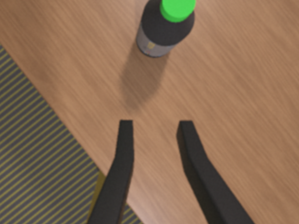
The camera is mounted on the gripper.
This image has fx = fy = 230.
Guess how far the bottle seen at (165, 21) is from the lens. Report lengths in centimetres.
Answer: Approx. 22.6 centimetres.
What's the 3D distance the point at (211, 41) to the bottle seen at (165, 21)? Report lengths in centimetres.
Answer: Approx. 16.2 centimetres.
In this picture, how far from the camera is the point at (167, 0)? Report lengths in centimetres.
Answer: Approx. 20.6 centimetres.
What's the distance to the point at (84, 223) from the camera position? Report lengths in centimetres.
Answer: Approx. 124.6 centimetres.
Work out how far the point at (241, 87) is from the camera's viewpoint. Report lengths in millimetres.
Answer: Approx. 378 millimetres.
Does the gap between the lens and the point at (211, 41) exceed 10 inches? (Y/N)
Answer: Y.
